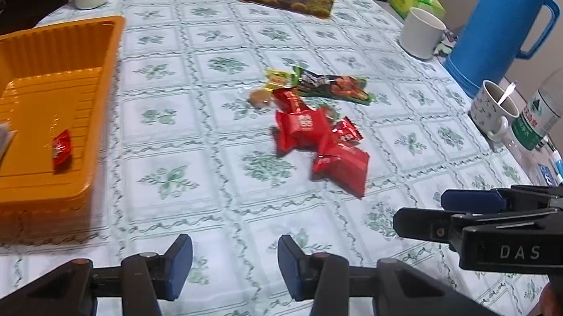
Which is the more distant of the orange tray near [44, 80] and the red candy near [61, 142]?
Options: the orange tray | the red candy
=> the orange tray
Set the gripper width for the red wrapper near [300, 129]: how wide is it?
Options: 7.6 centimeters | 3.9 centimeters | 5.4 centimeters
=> 3.9 centimeters
